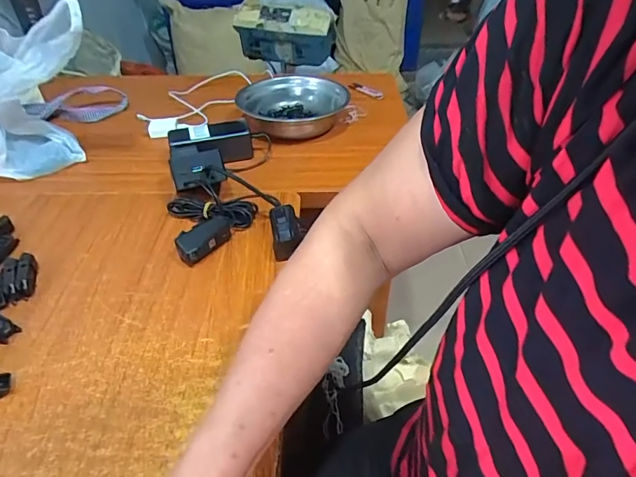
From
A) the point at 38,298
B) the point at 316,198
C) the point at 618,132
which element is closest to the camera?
the point at 618,132

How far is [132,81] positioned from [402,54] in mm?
1750

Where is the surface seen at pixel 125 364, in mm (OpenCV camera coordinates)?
(-190, 124, 432)

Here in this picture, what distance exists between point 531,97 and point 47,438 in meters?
0.445

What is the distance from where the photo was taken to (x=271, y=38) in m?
1.121

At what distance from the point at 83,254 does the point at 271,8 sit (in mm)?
850

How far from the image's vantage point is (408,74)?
2539 millimetres

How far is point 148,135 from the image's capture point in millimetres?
781

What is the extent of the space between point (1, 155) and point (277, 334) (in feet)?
2.035

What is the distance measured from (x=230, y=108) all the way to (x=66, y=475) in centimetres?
69.3

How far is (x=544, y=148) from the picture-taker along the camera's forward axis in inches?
7.85

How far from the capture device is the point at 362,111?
836 mm

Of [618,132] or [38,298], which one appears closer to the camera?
[618,132]

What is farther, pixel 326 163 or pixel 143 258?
pixel 326 163

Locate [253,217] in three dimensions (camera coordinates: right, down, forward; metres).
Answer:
(-0.087, -0.029, 0.589)

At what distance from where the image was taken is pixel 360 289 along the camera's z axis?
323mm

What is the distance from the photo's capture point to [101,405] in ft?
1.304

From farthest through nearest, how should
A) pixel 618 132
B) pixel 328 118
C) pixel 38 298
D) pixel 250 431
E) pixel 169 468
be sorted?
pixel 328 118 > pixel 38 298 > pixel 169 468 > pixel 250 431 > pixel 618 132

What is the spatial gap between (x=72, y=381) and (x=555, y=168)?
1.443ft

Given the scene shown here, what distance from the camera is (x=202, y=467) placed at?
0.829ft

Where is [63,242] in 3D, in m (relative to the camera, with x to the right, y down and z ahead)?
(-0.335, 0.005, 0.575)

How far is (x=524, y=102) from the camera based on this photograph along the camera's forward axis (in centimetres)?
20.2

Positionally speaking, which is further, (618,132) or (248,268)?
(248,268)
